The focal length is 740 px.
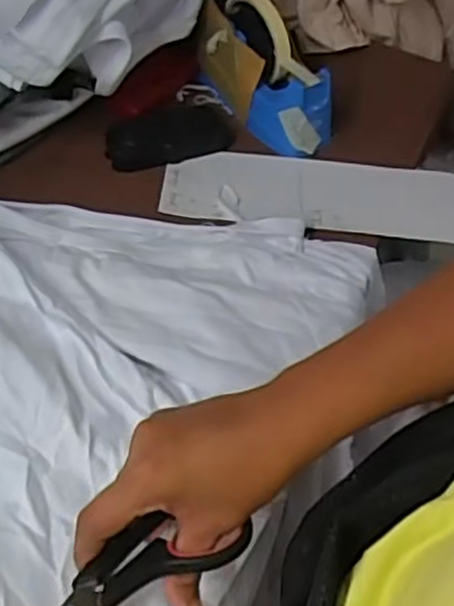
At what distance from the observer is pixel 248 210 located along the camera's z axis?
0.62 m

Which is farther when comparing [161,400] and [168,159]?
[168,159]

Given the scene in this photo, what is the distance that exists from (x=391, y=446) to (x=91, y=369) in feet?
0.65

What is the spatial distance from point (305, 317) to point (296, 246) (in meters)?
0.07

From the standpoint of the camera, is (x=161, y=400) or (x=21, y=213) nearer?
(x=161, y=400)

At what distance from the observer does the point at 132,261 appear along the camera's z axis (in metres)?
0.56

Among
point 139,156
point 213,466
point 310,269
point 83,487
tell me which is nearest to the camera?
point 213,466

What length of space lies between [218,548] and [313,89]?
15.40 inches

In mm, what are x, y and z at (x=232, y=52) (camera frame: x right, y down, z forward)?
(5, -227, 649)

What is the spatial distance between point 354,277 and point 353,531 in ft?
0.80

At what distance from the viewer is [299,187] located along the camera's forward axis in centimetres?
64.1

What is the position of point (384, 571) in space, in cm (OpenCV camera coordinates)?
(7.2, 12.2, 36.1)

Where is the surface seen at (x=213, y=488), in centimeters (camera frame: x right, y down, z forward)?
(-0.7, 8.9, 37.3)

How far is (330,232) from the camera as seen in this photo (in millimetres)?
606

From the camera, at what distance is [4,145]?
0.63 m

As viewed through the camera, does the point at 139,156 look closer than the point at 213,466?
No

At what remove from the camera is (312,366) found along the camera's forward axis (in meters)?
0.40

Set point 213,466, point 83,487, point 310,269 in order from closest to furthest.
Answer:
point 213,466
point 83,487
point 310,269

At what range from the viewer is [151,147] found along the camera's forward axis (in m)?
0.64

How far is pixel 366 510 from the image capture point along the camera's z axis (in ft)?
1.25

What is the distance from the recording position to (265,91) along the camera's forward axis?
0.64 m

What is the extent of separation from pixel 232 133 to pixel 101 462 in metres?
0.33

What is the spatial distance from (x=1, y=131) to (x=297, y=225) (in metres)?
0.27
